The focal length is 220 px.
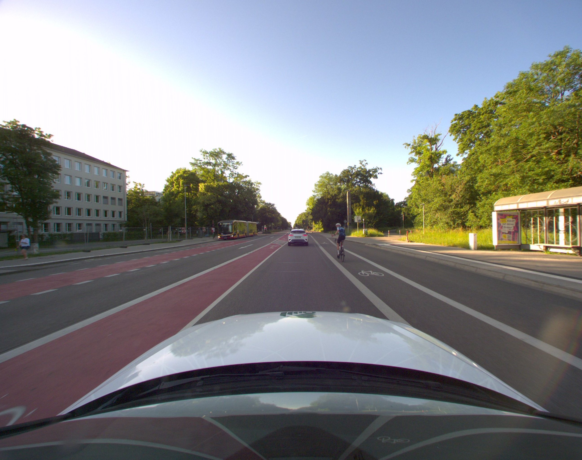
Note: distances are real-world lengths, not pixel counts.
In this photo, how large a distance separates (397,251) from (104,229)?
6341cm

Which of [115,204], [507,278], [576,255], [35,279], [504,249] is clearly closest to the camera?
[507,278]

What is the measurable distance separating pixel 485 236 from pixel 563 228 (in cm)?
487

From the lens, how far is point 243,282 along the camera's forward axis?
637 centimetres

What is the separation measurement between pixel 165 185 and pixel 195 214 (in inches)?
661

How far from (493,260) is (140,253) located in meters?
23.7

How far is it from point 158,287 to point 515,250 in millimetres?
17338

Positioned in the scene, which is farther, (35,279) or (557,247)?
(557,247)

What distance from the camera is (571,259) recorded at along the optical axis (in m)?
8.72

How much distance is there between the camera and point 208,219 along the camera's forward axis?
50.9 metres

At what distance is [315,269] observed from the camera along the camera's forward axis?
8.20 metres

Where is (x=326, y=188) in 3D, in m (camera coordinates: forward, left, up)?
(75.57, -10.86, 13.82)

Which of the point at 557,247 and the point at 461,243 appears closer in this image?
the point at 557,247

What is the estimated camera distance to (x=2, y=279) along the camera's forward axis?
28.1 ft

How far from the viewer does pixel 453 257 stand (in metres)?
9.72

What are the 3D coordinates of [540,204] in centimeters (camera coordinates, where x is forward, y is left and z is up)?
(1000, -1126, 111)

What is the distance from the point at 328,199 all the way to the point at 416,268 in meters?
56.1

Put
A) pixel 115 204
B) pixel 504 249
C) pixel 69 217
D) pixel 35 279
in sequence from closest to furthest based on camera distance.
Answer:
pixel 35 279 < pixel 504 249 < pixel 69 217 < pixel 115 204

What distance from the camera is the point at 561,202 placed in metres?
9.20

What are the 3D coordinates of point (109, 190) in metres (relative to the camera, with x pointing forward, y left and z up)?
(52.23, 44.61, 9.14)

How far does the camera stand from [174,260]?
1157 centimetres

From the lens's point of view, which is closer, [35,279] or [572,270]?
[572,270]

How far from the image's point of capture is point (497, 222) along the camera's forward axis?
482 inches
